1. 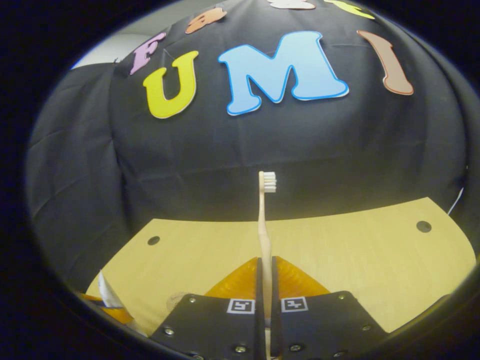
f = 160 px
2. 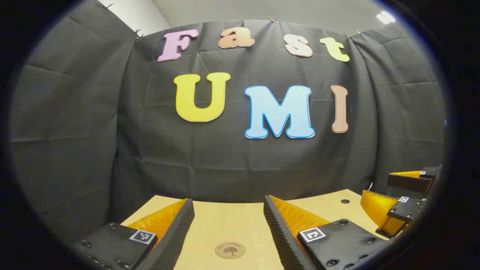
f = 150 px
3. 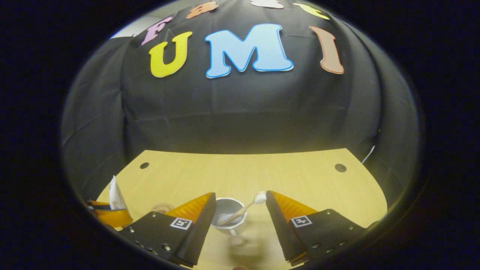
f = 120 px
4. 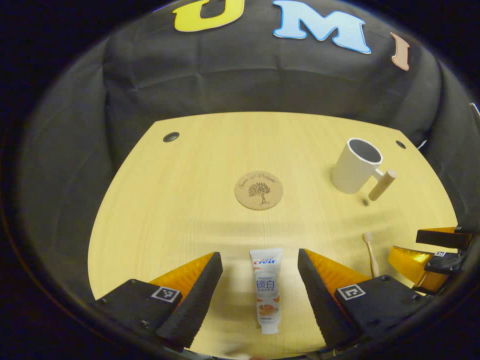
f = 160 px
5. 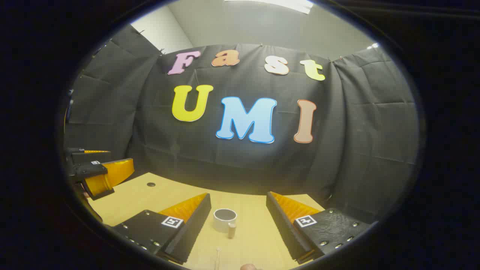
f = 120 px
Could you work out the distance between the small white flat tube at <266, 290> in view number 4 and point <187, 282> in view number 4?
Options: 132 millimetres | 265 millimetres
132 millimetres
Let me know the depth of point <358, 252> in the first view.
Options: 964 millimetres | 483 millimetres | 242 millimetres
242 millimetres
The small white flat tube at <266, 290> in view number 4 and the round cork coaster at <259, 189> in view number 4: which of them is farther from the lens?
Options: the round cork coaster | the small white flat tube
the round cork coaster
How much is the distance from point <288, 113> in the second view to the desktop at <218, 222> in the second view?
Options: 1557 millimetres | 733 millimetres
733 millimetres
